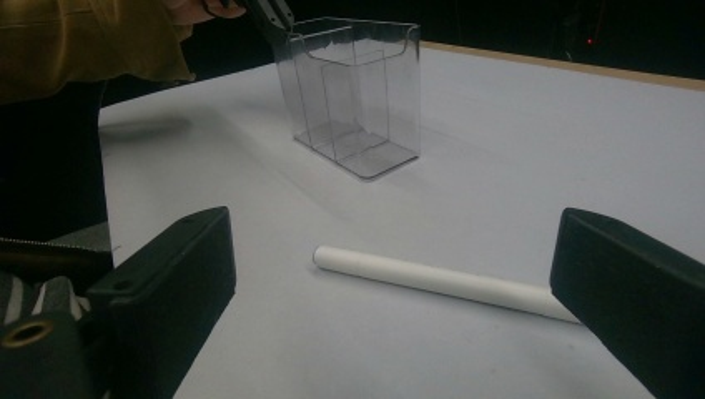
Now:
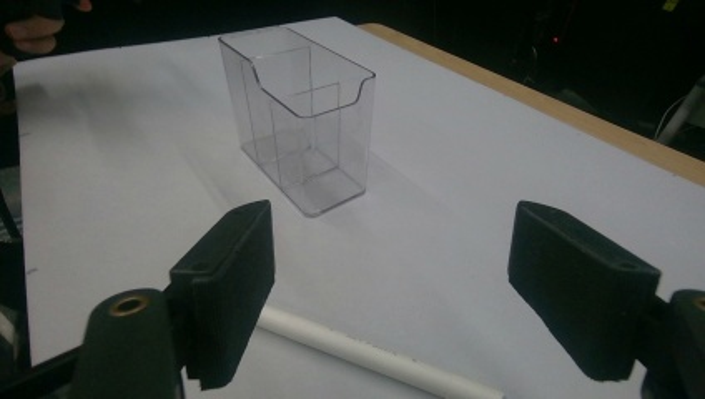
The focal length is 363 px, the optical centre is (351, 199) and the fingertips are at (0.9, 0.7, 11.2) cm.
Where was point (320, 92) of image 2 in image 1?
[364, 56]
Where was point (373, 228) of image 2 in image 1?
[433, 184]
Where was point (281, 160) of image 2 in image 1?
[336, 139]
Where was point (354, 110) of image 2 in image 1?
[402, 60]
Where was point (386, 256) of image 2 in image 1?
[451, 204]
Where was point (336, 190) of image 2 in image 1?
[390, 157]
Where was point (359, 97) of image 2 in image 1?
[406, 49]
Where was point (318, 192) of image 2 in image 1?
[373, 159]
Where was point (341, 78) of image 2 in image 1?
[384, 45]
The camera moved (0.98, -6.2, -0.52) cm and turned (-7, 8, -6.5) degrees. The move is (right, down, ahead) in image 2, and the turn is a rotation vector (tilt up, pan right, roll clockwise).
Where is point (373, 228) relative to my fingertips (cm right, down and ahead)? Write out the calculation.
In image 1: (433, 184)
Lens distortion: small
Corrected for the turn = (433, 184) rotated by (7, -8, 6.5) degrees = (385, 146)
Parallax in y = 146 − 228 = -82 px
Pixels from centre = 146 − 199 = -53 px
Depth = (focal length × move down − pixels from centre × move ahead) / parallax = (363 × (-6.2) − (-53) × (-0.52)) / (-82) = (-2250.6 − 27.56) / (-82) = -2278.16 / (-82) = 27.8 cm
Right of the camera = (x − centre x) × depth / focal length = (373 − 351) × 27.8 / 363 = 1.7 cm
Down from the camera = (y − centre y) × depth / focal length = (228 − 199) × 27.8 / 363 = 2.2 cm
Offset = (right, down, depth) − fingertips = (1.7, 2.2, 27.8) − (0.9, 0.7, 11.2) = (0.8, 1.5, 16.6) cm
Between the fingers? no
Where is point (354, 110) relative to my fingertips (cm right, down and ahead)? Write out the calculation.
In image 1: (402, 60)
Lens distortion: small
Corrected for the turn = (402, 60) rotated by (7, -8, 6.5) degrees = (371, 13)
Parallax in y = 13 − 110 = -97 px
Pixels from centre = 13 − 199 = -186 px
Depth = (focal length × move down − pixels from centre × move ahead) / parallax = (363 × (-6.2) − (-186) × (-0.52)) / (-97) = (-2250.6 − 96.72) / (-97) = -2347.32 / (-97) = 24.2 cm
Right of the camera = (x − centre x) × depth / focal length = (354 − 351) × 24.2 / 363 = 0.2 cm
Down from the camera = (y − centre y) × depth / focal length = (110 − 199) × 24.2 / 363 = -5.9 cm
Offset = (right, down, depth) − fingertips = (0.2, -5.9, 24.2) − (0.9, 0.7, 11.2) = (-0.7, -6.6, 13.0) cm
Between the fingers? no
